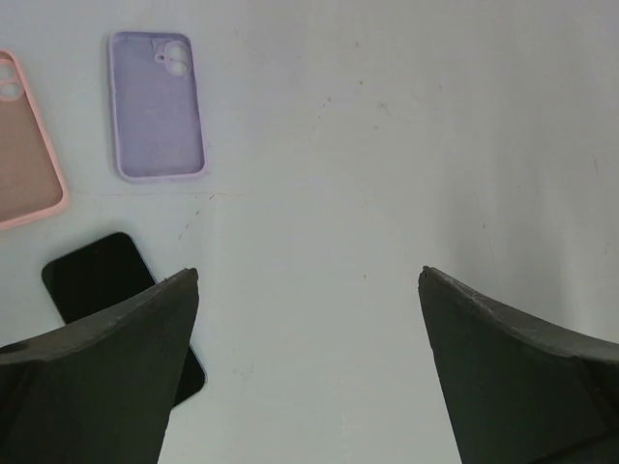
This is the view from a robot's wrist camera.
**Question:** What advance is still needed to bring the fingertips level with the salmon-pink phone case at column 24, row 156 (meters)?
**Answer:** approximately 0.163 m

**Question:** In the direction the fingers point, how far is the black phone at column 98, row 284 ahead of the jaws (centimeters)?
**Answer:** approximately 7.7 cm

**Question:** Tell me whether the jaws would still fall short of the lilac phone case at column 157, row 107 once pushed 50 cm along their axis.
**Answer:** no

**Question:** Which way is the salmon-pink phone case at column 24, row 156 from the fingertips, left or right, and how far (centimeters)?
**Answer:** left 23.5 cm

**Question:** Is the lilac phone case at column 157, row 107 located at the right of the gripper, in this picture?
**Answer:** no

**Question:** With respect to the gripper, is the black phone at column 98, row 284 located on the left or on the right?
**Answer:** left

